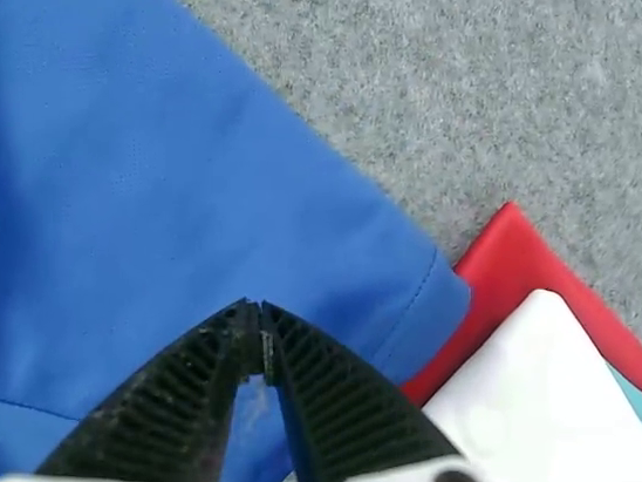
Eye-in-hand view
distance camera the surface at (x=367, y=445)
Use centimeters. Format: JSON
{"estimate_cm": 8.9}
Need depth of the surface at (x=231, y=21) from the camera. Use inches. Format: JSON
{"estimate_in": 7.8}
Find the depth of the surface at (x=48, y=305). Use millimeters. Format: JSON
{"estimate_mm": 185}
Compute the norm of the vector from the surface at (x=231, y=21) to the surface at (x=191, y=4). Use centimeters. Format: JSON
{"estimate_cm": 1.5}
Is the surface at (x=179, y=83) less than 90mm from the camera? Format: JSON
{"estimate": false}
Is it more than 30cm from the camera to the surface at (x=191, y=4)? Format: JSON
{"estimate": false}
